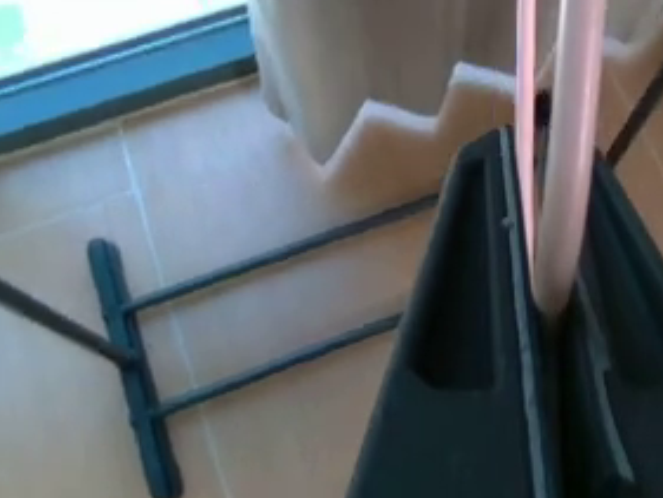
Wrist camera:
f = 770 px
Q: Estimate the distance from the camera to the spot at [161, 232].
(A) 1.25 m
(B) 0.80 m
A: A
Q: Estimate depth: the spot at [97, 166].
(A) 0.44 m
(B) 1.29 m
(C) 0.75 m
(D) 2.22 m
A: B
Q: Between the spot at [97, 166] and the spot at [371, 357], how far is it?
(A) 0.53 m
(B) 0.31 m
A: A
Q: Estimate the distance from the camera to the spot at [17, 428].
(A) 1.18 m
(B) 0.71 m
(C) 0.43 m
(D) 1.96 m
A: A
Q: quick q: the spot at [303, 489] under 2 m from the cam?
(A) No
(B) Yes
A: B
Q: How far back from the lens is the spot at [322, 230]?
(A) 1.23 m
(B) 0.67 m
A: A
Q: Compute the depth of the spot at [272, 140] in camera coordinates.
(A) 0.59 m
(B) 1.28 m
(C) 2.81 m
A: B
